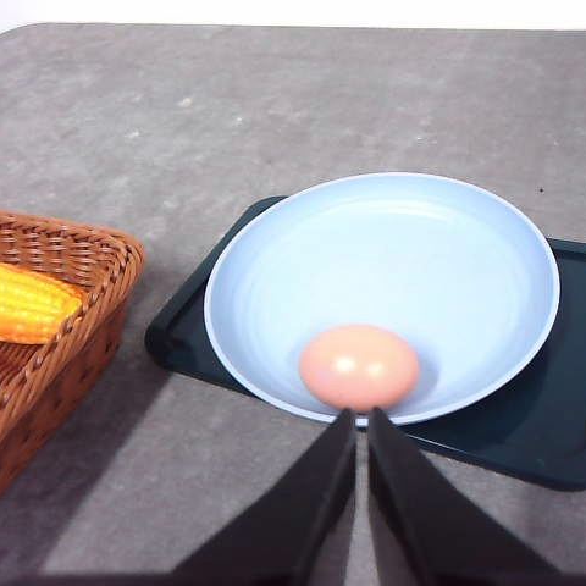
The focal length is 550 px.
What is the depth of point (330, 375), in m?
0.257
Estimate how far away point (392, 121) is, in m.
0.499
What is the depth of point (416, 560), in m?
0.068
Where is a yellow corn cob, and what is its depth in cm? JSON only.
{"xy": [14, 300], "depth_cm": 30.7}
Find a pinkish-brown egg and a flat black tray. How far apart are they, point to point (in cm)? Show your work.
Pinkish-brown egg: at (359, 366), depth: about 25.5 cm
Flat black tray: at (581, 415), depth: about 26.9 cm
Gap across the image: about 11.1 cm
Depth gap = 26.9 - 25.5 = 1.4 cm
Distance = sqrt(gap across the image^2 + depth gap^2) = sqrt(11.1^2 + 1.4^2) = 11.2 cm
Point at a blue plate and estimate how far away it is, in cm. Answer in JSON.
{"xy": [423, 256], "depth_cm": 35.3}
